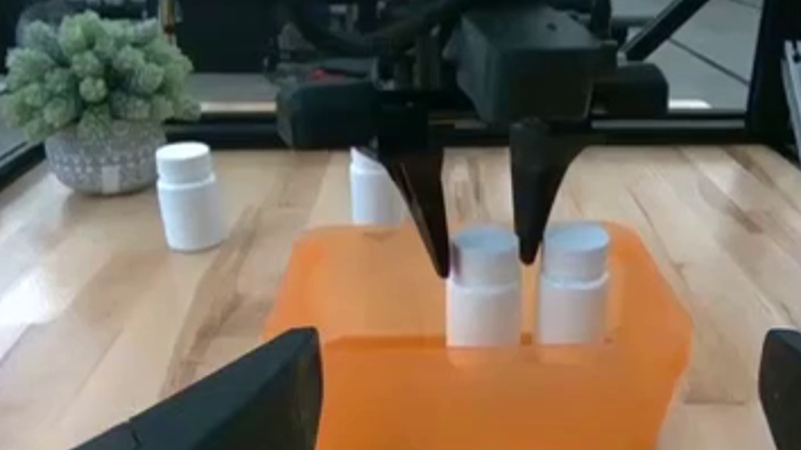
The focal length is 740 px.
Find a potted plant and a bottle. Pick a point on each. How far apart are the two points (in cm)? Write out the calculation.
Potted plant: at (93, 93), depth ≈ 59.0 cm
Bottle: at (193, 206), depth ≈ 54.4 cm
Gap across the image ≈ 13.6 cm
Depth gap = 59.0 − 54.4 = 4.6 cm
Total distance = √(gap across the image² + depth gap²) = √(13.6² + 4.6²) = 14.4 cm
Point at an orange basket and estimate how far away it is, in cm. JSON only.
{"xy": [431, 405], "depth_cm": 32.9}
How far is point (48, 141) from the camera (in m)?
0.627
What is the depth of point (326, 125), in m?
0.304
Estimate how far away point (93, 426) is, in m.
0.380
